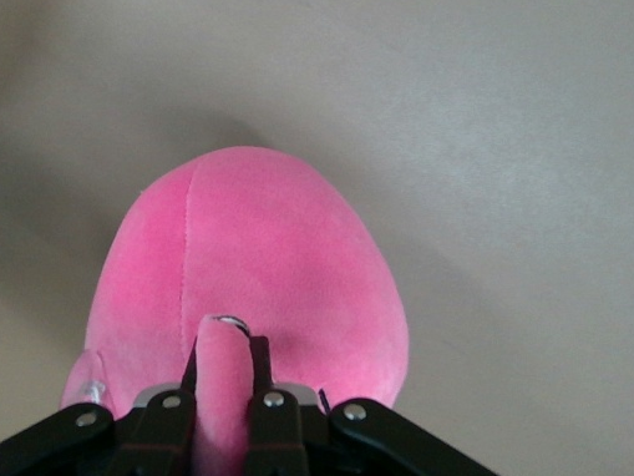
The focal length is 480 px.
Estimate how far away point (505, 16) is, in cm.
34.0
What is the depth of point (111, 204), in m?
0.420
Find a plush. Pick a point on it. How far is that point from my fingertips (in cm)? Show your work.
Where the fingertips would meet: at (232, 362), depth ≈ 16.4 cm
Plush: at (243, 234), depth ≈ 19.4 cm
Ahead = object depth - fingertip depth = 19.4 - 16.4 = 3.0 cm
Right of the fingertips ≈ 0.2 cm
Down from the fingertips ≈ -4.0 cm
Total distance = sqrt(ahead^2 + right^2 + down^2) = sqrt(3.0^2 + 0.2^2 + (-4.0)^2) = 5.0 cm
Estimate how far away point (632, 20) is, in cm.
32.5
